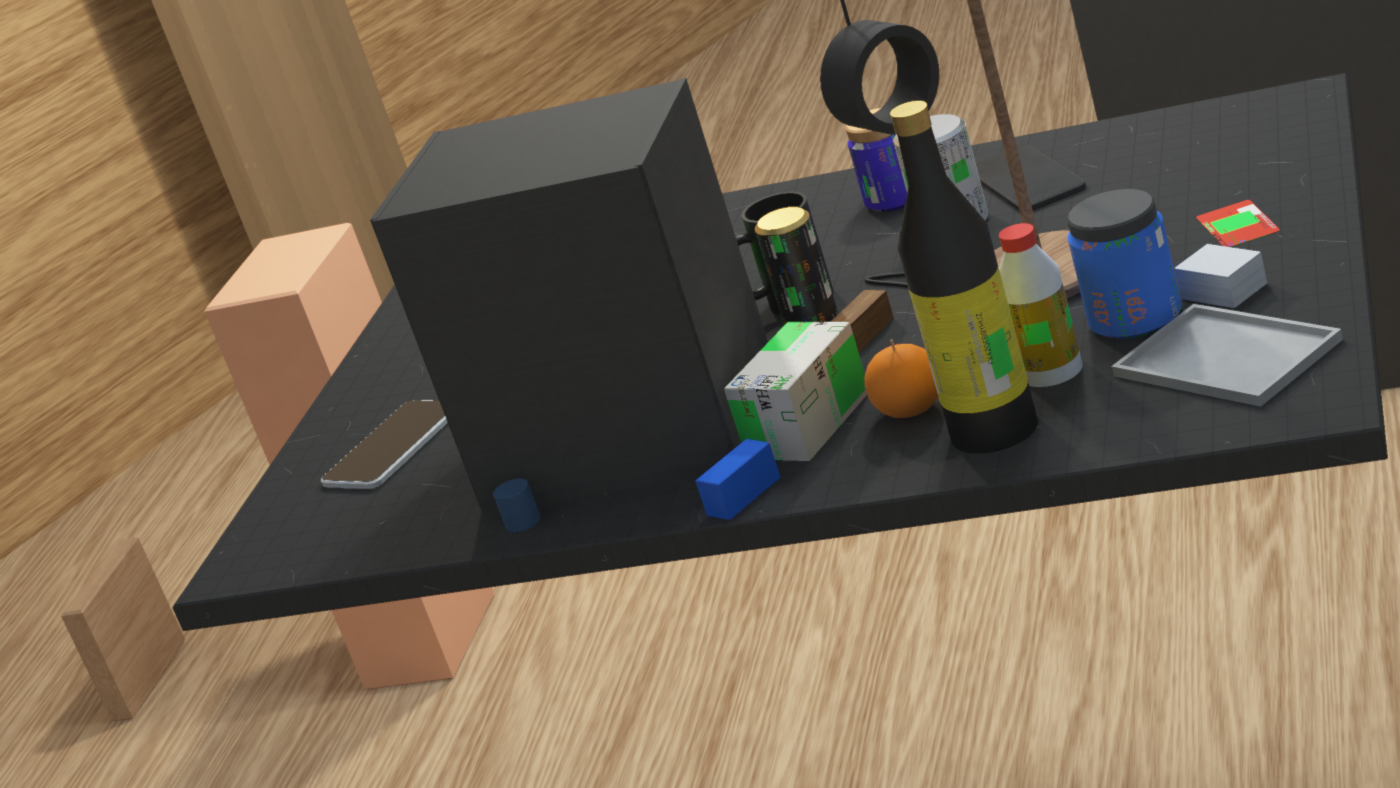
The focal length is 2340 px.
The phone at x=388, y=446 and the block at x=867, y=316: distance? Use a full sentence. The phone at x=388, y=446 and the block at x=867, y=316 are 0.49 m apart.
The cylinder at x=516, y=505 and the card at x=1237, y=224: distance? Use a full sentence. The cylinder at x=516, y=505 and the card at x=1237, y=224 are 0.73 m apart.
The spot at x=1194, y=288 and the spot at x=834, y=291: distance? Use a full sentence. The spot at x=1194, y=288 and the spot at x=834, y=291 are 0.40 m apart.
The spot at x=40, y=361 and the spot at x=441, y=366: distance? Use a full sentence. The spot at x=40, y=361 and the spot at x=441, y=366 are 2.55 m apart.
